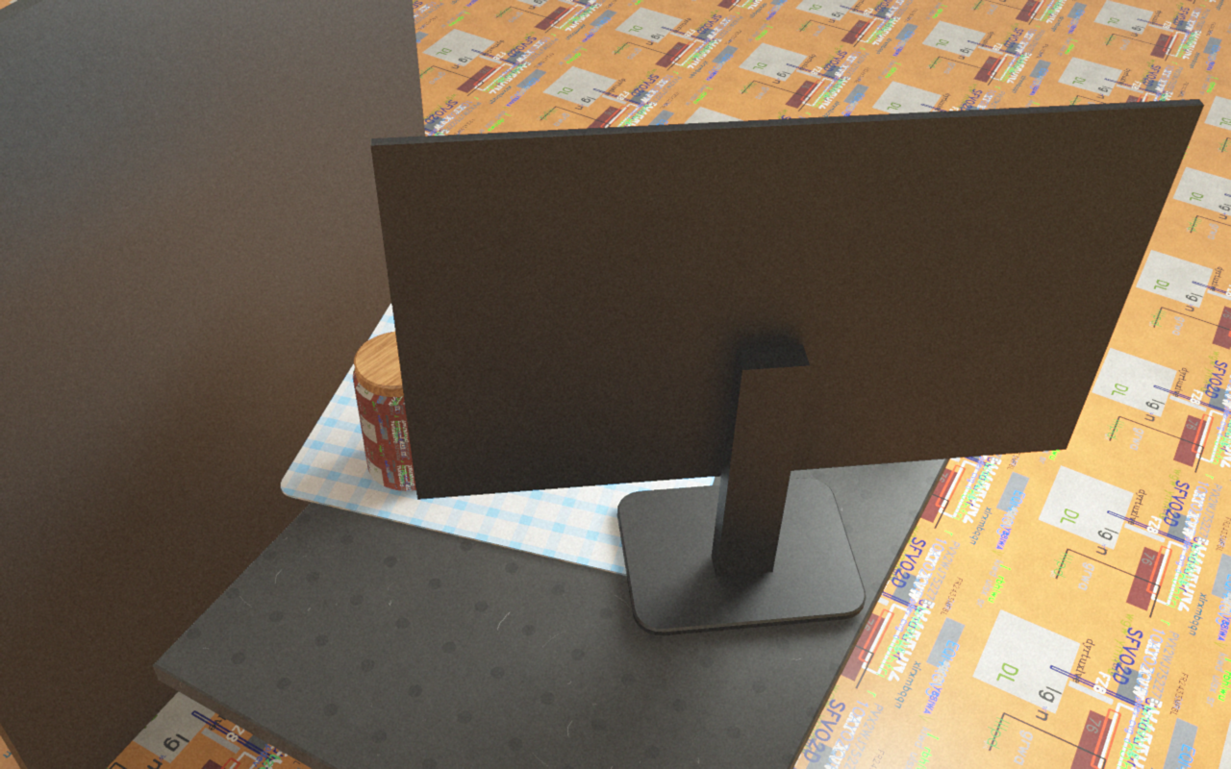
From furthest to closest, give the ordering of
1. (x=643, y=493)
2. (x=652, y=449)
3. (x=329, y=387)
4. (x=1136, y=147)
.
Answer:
(x=329, y=387) → (x=643, y=493) → (x=652, y=449) → (x=1136, y=147)

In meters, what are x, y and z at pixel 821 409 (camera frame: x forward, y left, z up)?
(1.090, -0.177, -0.021)

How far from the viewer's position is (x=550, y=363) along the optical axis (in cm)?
101.4

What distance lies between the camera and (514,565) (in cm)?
121.6

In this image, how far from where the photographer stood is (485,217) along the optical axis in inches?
35.66

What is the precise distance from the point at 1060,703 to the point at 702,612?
2.988 ft

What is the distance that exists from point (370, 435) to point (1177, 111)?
0.755m

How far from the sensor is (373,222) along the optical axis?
5.980 ft

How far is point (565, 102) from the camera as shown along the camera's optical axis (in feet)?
9.694

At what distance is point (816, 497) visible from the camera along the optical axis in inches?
50.01

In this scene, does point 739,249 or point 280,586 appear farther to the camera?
point 280,586

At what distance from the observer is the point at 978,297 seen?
102.0cm

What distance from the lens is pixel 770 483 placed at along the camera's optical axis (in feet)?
3.644

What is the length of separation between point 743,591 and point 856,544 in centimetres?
13.6

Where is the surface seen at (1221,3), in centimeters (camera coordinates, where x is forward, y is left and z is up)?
(337.8, -161.4, 101.5)

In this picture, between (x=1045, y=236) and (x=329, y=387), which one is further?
(x=329, y=387)

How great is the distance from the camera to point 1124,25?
3279 millimetres

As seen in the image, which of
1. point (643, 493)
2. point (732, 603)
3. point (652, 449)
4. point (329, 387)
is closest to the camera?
point (652, 449)

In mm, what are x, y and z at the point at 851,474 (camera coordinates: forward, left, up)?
(1310, -244, -93)

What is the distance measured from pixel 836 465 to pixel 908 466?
204 mm

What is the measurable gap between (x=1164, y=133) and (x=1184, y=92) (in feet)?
7.835

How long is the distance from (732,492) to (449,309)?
313 mm

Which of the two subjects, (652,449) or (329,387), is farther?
(329,387)
